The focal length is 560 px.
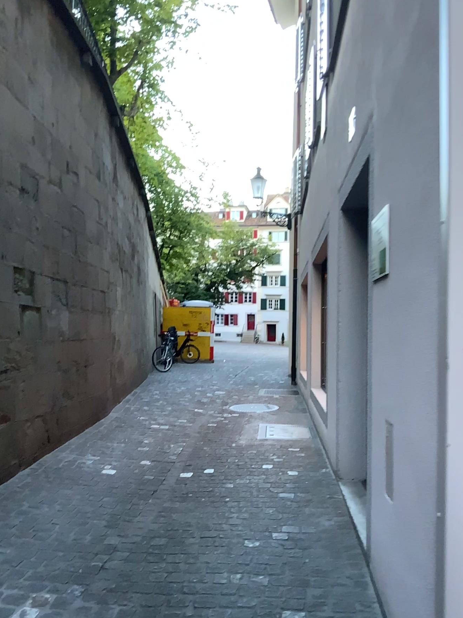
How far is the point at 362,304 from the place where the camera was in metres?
3.99

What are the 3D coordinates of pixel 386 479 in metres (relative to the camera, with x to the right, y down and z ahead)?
(0.64, 0.70, 2.31)

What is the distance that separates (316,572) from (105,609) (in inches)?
40.2

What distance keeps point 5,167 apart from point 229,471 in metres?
3.01

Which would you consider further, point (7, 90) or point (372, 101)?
point (7, 90)

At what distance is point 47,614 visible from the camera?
241cm

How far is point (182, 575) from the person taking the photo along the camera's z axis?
2742mm

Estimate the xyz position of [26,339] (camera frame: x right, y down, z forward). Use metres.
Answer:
(-1.73, 0.26, 4.69)

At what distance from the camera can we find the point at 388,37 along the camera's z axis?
2.28 metres

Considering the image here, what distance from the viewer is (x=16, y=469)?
4284 millimetres

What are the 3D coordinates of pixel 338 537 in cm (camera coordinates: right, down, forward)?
(60, 129, 316)

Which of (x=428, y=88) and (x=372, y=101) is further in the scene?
(x=372, y=101)

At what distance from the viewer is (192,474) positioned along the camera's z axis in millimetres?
4417

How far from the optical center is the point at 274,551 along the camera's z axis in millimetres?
2997

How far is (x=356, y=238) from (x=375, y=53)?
1.59 meters

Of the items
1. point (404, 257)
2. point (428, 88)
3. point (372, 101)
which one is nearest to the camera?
point (428, 88)

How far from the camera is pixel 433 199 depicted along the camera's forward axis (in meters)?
1.63

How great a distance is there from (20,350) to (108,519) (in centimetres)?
176

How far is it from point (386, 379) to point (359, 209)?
1.70m

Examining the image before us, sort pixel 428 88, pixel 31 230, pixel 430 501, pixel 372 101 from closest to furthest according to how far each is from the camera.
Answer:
pixel 430 501
pixel 428 88
pixel 372 101
pixel 31 230

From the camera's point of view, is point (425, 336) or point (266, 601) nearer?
point (425, 336)

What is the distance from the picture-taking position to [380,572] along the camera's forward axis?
2.40 metres

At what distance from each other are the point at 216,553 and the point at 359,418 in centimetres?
161
